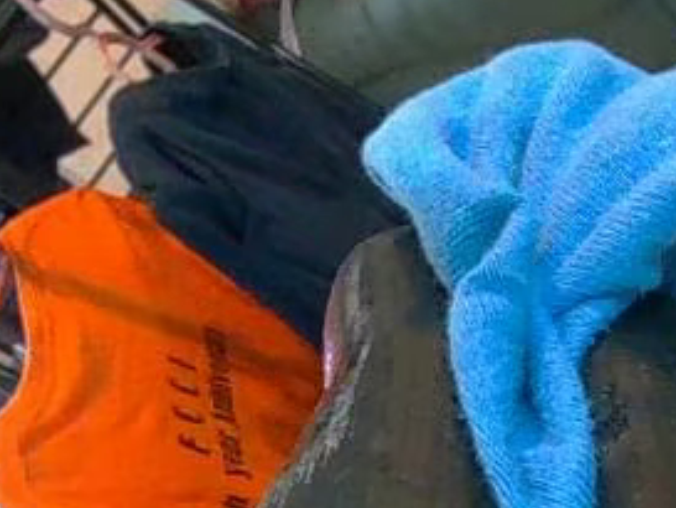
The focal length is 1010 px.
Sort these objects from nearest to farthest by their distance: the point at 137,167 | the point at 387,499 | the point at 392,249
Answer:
the point at 387,499 < the point at 392,249 < the point at 137,167

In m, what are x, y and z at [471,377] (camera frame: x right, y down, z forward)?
(0.009, 0.008, 0.066)

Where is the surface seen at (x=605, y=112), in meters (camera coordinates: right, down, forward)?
(0.023, -0.012, 0.083)

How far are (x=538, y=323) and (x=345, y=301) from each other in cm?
1.9

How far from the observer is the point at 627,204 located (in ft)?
0.247

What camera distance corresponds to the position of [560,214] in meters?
0.077

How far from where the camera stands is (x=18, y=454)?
65.5cm

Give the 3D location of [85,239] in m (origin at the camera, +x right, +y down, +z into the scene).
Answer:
(-0.191, -0.012, 0.779)

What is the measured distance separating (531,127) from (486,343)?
2.7 cm

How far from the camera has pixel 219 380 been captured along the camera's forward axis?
0.770 metres

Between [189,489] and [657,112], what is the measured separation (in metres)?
0.661

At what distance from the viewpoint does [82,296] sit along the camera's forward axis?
29.17 inches

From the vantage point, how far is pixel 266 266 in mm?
711

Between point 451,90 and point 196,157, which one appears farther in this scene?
point 196,157

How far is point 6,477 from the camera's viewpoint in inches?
25.51

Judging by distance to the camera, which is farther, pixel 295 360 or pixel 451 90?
pixel 295 360

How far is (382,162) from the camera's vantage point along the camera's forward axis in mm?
93

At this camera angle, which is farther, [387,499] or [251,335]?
[251,335]

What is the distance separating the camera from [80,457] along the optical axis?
675 mm

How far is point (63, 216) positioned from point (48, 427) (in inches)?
7.13

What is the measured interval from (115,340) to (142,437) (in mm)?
76

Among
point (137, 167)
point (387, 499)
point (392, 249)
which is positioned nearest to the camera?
point (387, 499)
